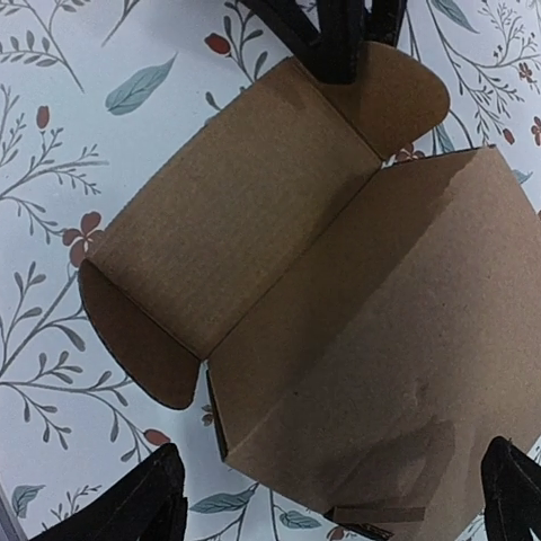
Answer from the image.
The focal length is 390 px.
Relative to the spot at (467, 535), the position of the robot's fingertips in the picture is higher.
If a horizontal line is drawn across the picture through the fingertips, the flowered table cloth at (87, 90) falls above it.
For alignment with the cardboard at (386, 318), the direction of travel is right.
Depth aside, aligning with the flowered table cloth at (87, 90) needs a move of 9 centimeters to the left and 10 centimeters up.
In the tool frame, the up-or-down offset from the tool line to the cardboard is 4 centimeters up.
